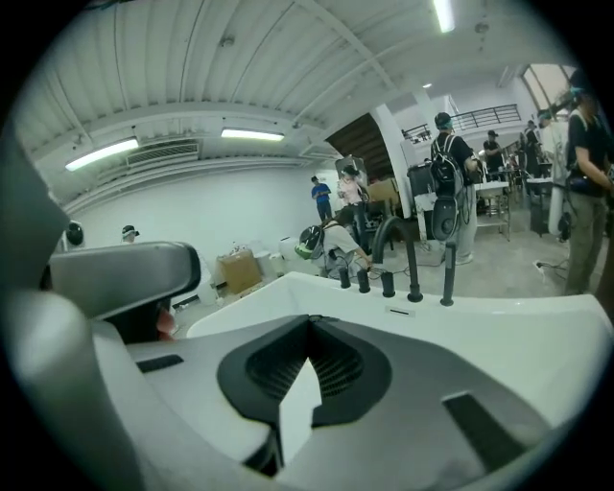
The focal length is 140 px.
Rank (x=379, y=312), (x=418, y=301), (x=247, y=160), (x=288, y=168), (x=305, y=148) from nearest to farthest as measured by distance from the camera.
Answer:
1. (x=418, y=301)
2. (x=379, y=312)
3. (x=247, y=160)
4. (x=305, y=148)
5. (x=288, y=168)

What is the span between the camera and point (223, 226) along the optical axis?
2878 millimetres

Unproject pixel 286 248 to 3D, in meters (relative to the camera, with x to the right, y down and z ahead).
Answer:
(-0.509, 0.137, 3.423)

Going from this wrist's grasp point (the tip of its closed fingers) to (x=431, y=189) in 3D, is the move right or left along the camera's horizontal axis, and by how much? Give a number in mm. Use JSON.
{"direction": "right", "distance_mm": 1911}

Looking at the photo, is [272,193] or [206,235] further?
[272,193]

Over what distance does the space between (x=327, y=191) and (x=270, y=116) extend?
236.2 centimetres

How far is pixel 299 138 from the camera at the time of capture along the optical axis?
3.11 metres

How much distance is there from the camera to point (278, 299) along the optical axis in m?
0.88

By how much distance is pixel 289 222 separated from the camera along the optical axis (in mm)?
3981

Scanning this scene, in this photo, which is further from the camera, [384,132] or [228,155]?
[228,155]

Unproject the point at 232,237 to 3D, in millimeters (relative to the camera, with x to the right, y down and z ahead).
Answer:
(-1671, -129, 3009)

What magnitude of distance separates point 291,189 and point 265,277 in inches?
103.76

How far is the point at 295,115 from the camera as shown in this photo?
7.236ft

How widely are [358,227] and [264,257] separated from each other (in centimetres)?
180.0

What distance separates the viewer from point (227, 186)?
9.634 ft

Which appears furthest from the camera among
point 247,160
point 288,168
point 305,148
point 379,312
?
point 288,168

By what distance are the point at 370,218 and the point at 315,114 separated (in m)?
2.42

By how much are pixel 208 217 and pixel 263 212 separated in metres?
1.29

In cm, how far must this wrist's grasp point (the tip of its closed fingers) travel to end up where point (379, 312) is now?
52.0

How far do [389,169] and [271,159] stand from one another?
129.78 inches

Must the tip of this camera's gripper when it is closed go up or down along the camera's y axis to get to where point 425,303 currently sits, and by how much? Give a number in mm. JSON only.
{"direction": "down", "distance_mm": 138}

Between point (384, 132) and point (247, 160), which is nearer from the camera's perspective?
point (384, 132)

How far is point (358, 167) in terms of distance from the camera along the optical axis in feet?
9.74

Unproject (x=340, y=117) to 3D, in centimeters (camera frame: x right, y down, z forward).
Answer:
(66.8, -259.0, 238.2)

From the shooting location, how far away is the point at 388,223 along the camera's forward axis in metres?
0.31

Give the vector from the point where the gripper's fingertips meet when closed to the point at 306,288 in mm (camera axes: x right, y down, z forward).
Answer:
(0, 208, 708)

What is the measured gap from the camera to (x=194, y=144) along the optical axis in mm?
1770
